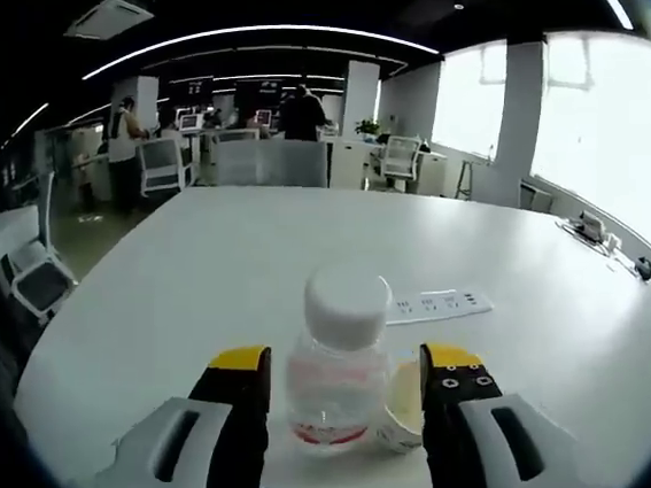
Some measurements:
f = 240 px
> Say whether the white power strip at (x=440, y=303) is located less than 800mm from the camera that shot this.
yes
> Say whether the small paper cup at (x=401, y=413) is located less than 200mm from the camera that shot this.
yes
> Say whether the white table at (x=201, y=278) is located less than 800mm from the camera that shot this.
yes
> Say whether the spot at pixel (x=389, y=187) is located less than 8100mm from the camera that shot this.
yes
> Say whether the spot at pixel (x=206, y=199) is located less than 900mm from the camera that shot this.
yes
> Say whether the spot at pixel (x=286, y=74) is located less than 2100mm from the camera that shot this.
no
